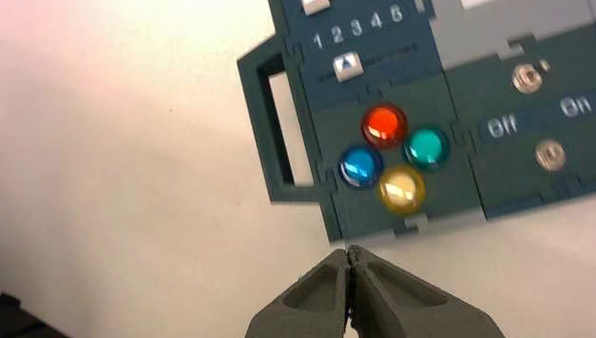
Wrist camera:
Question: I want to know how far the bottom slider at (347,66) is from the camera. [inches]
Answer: It's 11.1 inches away.

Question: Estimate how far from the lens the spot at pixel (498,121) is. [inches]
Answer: Close to 10.4 inches.

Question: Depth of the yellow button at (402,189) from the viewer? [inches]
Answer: Around 10.7 inches.

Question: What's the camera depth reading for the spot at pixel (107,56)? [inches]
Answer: The camera is 18.4 inches from the spot at pixel (107,56).

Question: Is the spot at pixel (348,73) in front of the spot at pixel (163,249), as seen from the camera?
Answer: Yep.

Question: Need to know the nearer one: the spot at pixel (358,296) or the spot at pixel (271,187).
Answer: The spot at pixel (358,296) is the nearer one.

